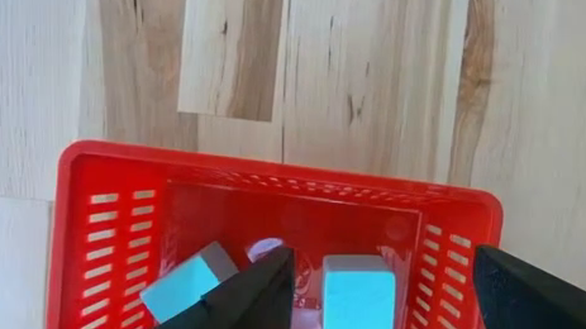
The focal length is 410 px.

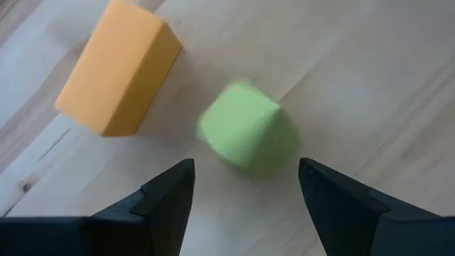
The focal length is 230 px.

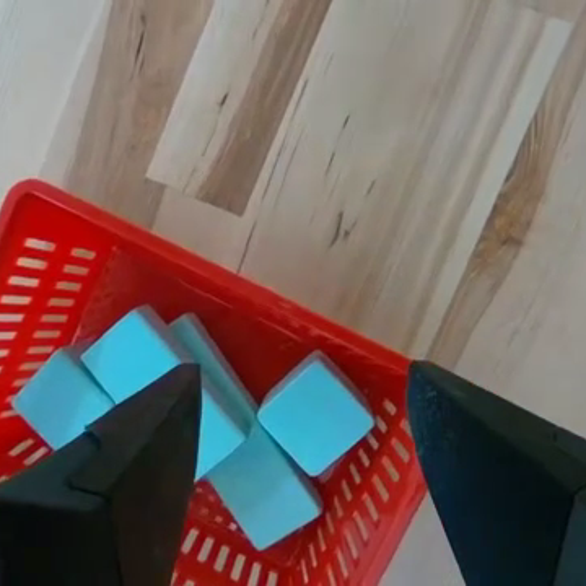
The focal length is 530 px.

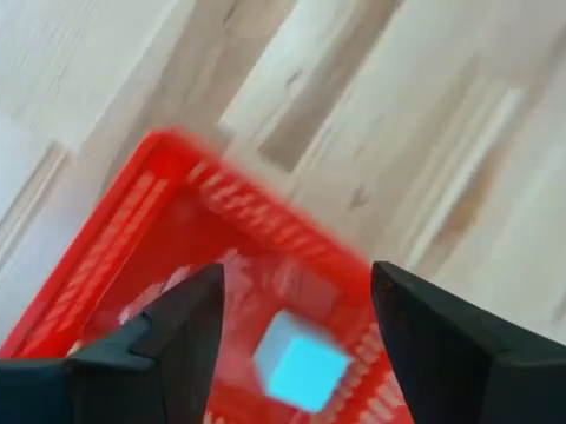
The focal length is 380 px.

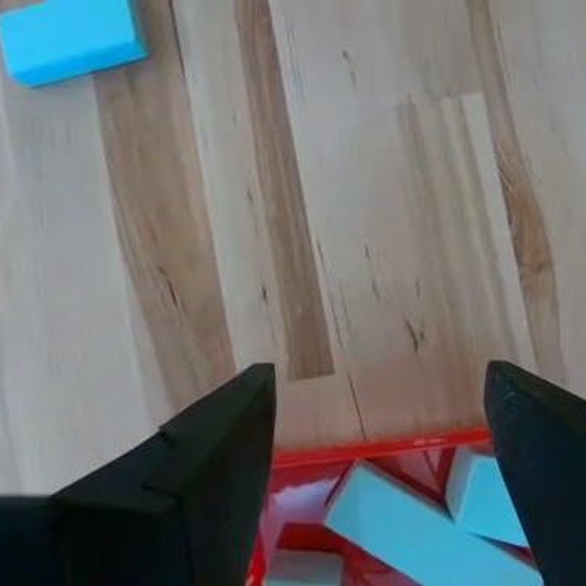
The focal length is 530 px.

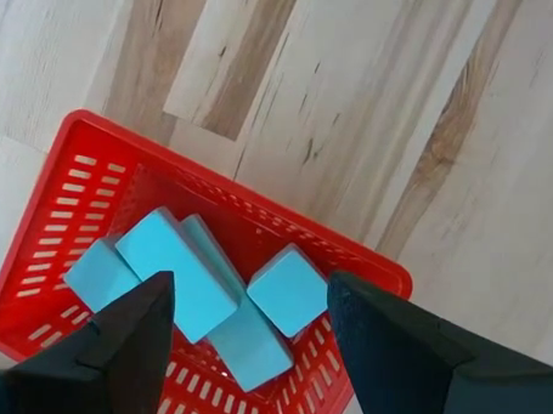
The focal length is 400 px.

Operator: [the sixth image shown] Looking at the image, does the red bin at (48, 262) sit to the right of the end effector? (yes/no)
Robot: No.
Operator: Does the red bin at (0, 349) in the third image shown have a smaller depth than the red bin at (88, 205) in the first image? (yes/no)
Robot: No.
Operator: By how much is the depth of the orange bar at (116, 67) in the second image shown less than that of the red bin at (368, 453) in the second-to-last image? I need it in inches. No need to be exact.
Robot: 5
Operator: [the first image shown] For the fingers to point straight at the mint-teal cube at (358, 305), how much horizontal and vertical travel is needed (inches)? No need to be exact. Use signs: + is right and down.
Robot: [0, 2]
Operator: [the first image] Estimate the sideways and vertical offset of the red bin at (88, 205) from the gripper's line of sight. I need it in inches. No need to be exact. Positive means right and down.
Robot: [-4, 0]
